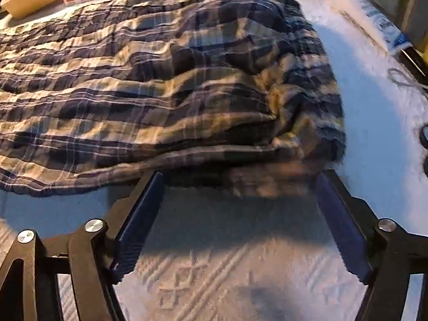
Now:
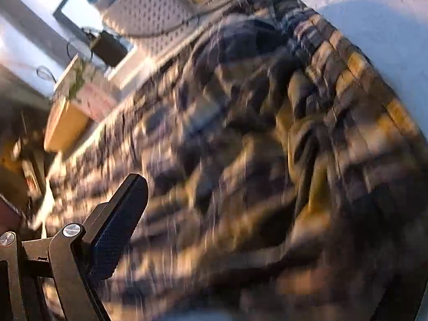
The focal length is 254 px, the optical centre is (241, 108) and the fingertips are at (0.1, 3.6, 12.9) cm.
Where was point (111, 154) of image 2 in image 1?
[81, 34]
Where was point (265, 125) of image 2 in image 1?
[253, 70]
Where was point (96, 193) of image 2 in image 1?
[48, 61]
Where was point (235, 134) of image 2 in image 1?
[227, 63]
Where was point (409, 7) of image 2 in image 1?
[365, 54]
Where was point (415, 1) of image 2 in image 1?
[371, 53]
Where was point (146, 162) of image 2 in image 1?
[134, 51]
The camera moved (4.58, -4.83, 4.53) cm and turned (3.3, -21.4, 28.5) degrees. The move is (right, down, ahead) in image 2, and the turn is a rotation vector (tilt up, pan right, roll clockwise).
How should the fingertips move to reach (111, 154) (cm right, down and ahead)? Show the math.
In image 1: (81, 34)
Lens distortion: too large to triangulate
Depth ≈ 25.9 cm
Right of the camera ≈ -14.7 cm
Down from the camera ≈ 5.3 cm
Offset = (right, down, depth) − fingertips = (-14.7, 5.3, 25.9) − (0.1, 3.6, 12.9) = (-14.8, 1.7, 13.0) cm
Would the fingertips close on that exact spot? no
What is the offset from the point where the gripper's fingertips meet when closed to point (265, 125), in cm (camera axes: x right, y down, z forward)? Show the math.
In image 1: (253, 70)
Lens distortion: small
Corrected for the turn = (253, 70) rotated by (-3.3, 21.4, -28.5) degrees = (332, 56)
Disparity in y = 56 − 125 = -69 px
Pixels from centre = 56 − 108 = -52 px
Depth = (focal length × move down − pixels from centre × move ahead) / disparity = (254 × (-4.83) − (-52) × 4.53) / (-69) = (-1226.82 − (-235.56)) / (-69) = -991.26 / (-69) = 14.4 cm
Right of the camera = (x − centre x) × depth / focal length = (265 − 241) × 14.4 / 254 = 1.4 cm
Down from the camera = (y − centre y) × depth / focal length = (125 − 108) × 14.4 / 254 = 1.0 cm
Offset = (right, down, depth) − fingertips = (1.4, 1.0, 14.4) − (0.1, 3.6, 12.9) = (1.3, -2.6, 1.5) cm
Would the fingertips close on that exact spot? no
